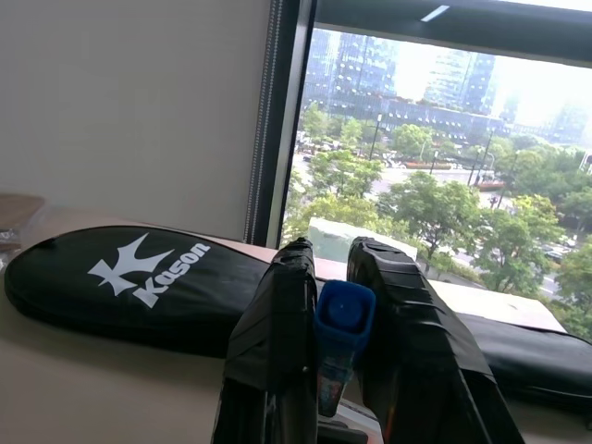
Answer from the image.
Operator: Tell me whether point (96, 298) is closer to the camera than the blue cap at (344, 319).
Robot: No.
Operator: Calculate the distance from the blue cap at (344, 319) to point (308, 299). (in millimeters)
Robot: My estimate is 7 mm.
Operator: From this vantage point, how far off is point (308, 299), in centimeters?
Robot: Close to 7 cm.
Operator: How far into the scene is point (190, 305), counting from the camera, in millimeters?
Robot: Roughly 346 mm from the viewpoint.
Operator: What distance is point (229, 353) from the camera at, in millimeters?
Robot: 62 mm from the camera.
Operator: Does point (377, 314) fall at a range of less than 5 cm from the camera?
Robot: No.
